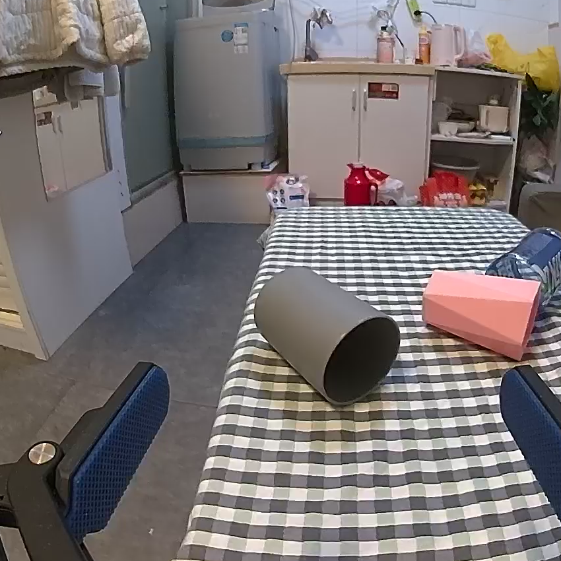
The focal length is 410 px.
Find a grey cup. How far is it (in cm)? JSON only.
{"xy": [325, 345], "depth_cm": 25.3}
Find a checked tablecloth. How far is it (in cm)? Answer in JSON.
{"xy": [401, 461], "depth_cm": 23.1}
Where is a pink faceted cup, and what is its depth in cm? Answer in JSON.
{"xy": [480, 312], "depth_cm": 31.7}
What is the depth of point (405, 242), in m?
0.545
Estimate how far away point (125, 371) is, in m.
1.015
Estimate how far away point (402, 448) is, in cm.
24.1
